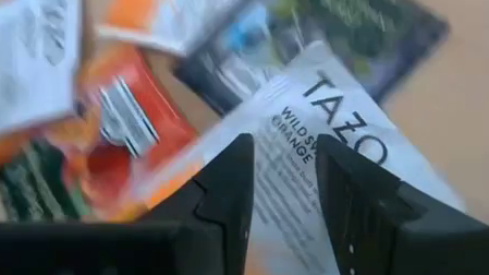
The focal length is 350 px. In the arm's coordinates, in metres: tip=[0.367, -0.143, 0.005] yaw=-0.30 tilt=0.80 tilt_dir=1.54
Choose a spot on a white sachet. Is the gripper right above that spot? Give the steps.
White sachet: at (302, 140)
Going straight down, the gripper lands at: (295, 164)
Gap right in the picture ≈ 0.002 m
Gap up in the picture ≈ 0.008 m
Picture right, in the arm's axes = (cos(yaw), sin(yaw)) = (cos(-0.30), sin(-0.30)) = (0.955, -0.296)
Picture up, in the arm's axes = (-sin(yaw), cos(yaw)) = (0.296, 0.955)
Move = gap right · picture right + gap up · picture up = 0.002 · (0.955, -0.296) + 0.008 · (0.296, 0.955) = (0.004, 0.007) m
New position = tip + move = (0.367, -0.143) + (0.004, 0.007) = (0.371, -0.136) m
Length of the move = √(0.004² + 0.007²) = 0.008 m
Lined up (within 0.02 m)? 0.008 < 0.02, so yes
